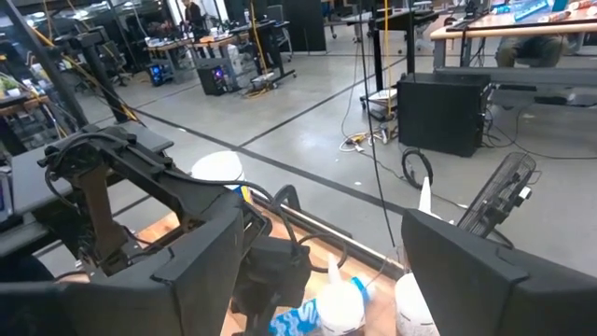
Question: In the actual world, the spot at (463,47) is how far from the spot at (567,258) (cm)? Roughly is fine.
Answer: 170 cm.

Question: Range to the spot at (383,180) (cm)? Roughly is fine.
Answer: 225 cm.

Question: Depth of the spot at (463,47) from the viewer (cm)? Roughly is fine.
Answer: 239 cm.

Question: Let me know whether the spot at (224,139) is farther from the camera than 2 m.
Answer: Yep.

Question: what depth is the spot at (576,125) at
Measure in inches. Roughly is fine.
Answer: 92 in.

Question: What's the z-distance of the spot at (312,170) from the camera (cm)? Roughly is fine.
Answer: 256 cm.

